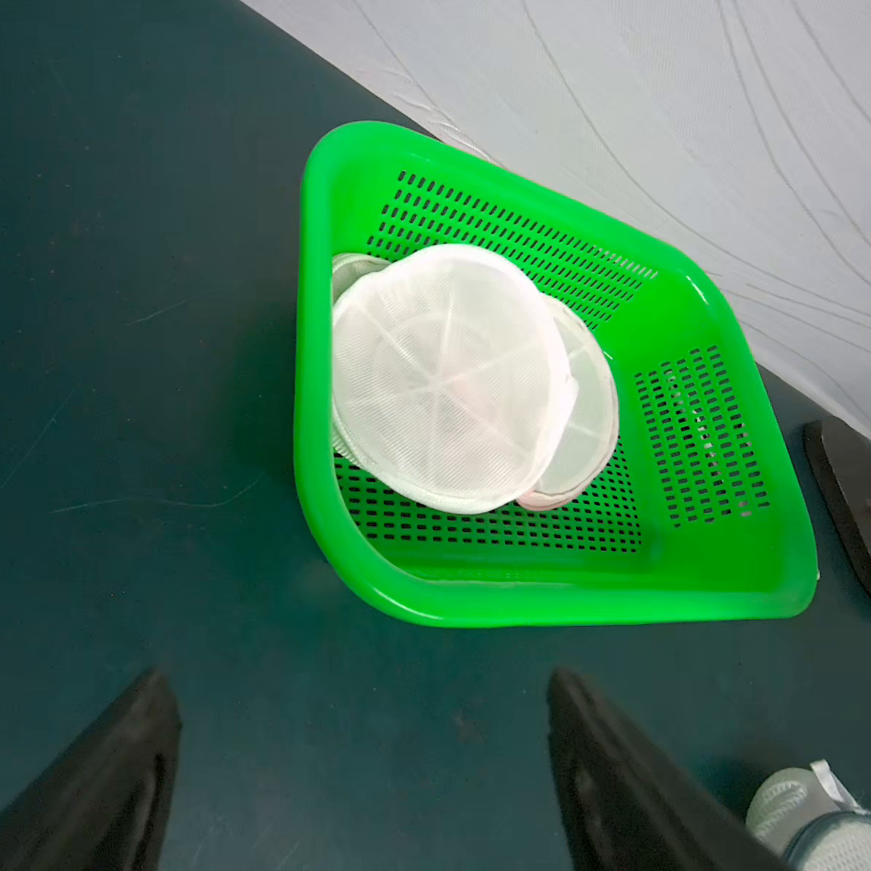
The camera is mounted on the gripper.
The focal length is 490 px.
The green basket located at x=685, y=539 is positioned to the gripper's right.
To be level with the green basket, the gripper must still advance 240 mm.
